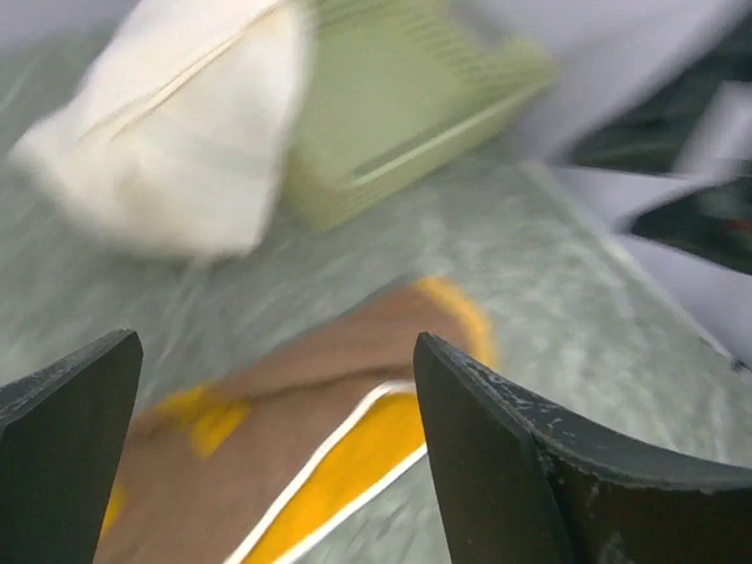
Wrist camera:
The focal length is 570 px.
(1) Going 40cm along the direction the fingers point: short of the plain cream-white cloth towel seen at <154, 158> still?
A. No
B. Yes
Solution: A.
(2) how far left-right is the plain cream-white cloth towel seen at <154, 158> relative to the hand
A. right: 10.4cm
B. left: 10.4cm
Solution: B.
